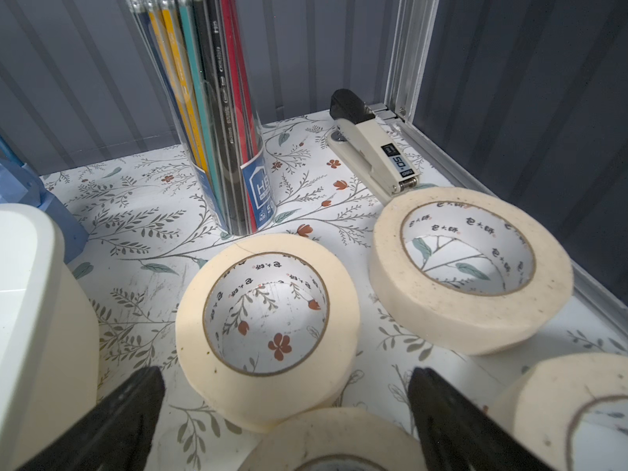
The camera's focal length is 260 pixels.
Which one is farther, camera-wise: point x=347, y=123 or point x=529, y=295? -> point x=347, y=123
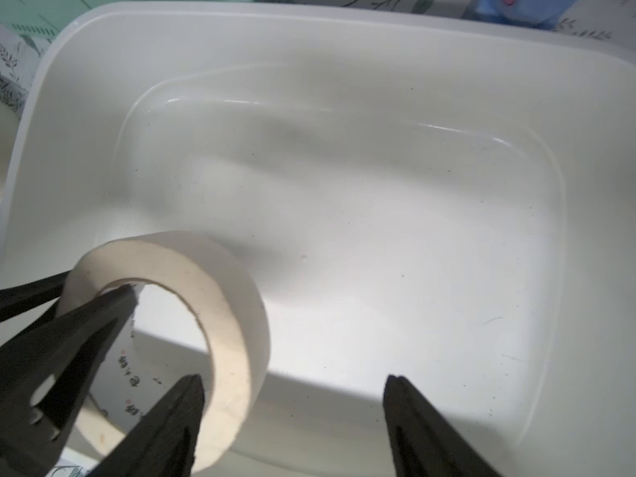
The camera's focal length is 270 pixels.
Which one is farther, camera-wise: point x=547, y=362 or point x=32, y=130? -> point x=547, y=362
